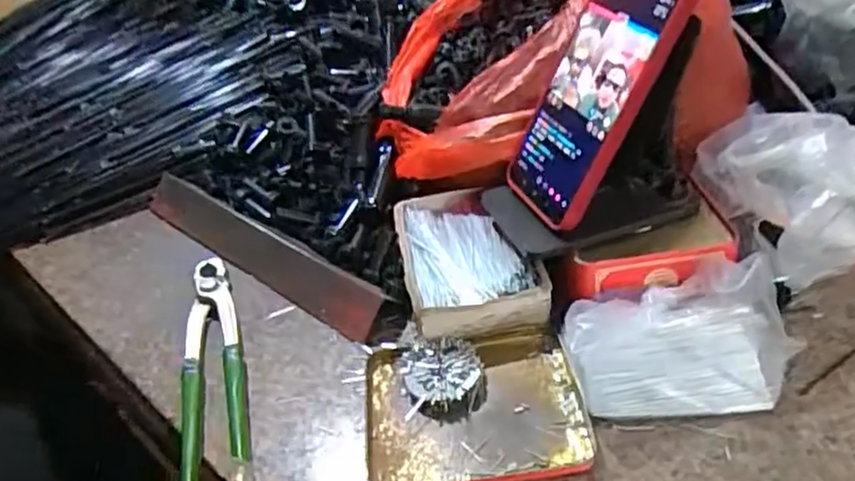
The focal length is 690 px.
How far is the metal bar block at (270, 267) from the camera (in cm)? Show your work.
Opposite edges: (154, 192), (374, 319)
Actual size ≈ 20.3 cm
Apparent size = √((374 - 154)² + (319 - 192)²) = 254 px
Depth = focal length · actual size / apparent size = 690 · 20.3 / 254 = 55.1 cm
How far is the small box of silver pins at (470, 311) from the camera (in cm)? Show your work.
Opposite edges: (404, 282), (551, 282)
Actual size ≈ 10.0 cm
Apparent size = 551 - 404 = 147 px
Depth = focal length · actual size / apparent size = 690 · 10.0 / 147 = 46.9 cm
